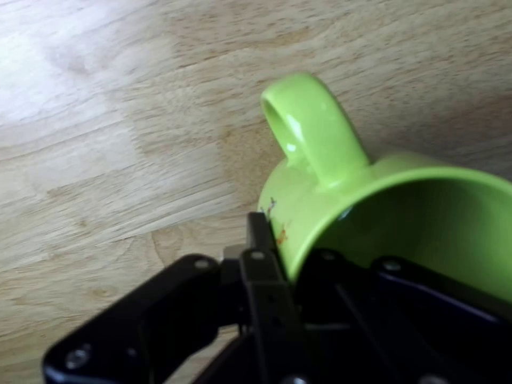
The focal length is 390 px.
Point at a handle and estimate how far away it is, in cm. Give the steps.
Position in the image: (308, 121)
Opposite edges: (286, 77), (338, 181)
Apparent size = √((338 - 286)² + (181 - 77)²) = 116 px
Real size ≈ 4.1 cm
Distance = focal length × real size / apparent size = 390 × 4.1 / 116 = 13.8 cm
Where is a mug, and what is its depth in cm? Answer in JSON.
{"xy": [393, 203], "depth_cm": 19.9}
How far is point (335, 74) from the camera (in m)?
0.246
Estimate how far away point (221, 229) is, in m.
0.285
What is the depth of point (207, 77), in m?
0.250
